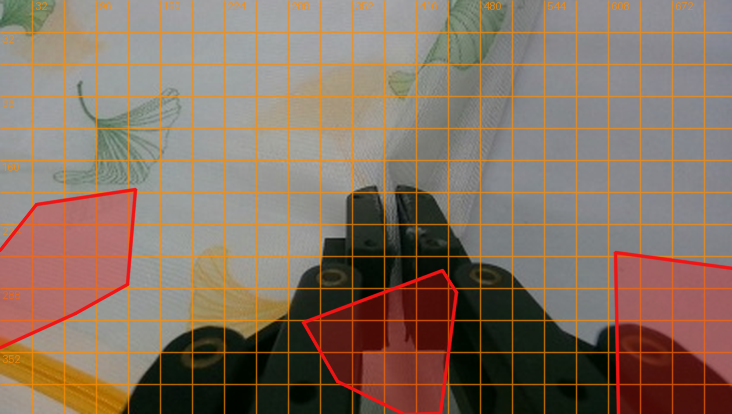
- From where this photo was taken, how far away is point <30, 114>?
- 7 in
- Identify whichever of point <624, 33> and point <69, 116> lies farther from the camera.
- point <69, 116>
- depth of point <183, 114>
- 7 in
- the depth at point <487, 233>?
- 4 in
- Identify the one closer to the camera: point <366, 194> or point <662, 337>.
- point <662, 337>
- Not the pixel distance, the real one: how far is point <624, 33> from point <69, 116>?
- 10 in
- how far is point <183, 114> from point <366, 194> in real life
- 5 in
